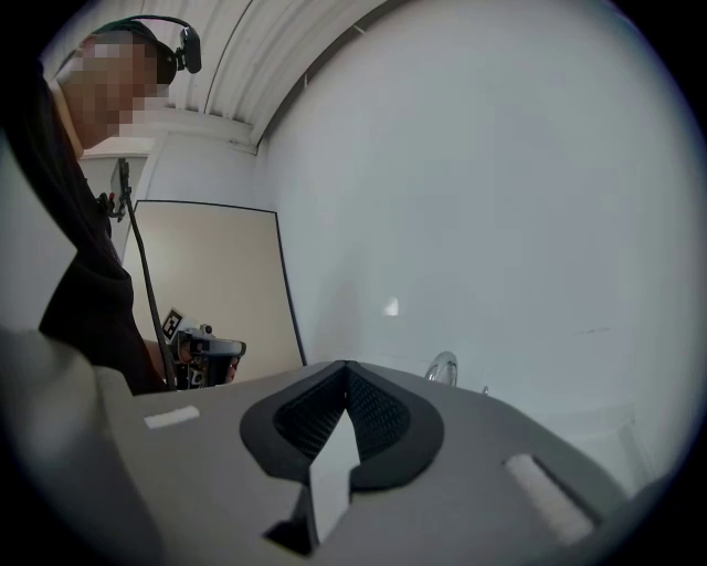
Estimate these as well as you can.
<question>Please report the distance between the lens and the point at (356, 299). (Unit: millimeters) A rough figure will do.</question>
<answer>617</answer>
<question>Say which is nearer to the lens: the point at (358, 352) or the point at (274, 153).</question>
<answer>point at (358, 352)</answer>
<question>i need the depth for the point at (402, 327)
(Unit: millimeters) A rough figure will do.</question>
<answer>486</answer>
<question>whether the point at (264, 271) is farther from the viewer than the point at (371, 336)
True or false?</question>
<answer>true</answer>
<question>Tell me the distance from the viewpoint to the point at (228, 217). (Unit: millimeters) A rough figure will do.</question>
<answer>871</answer>
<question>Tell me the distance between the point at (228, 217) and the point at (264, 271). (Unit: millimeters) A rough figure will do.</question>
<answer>424</answer>
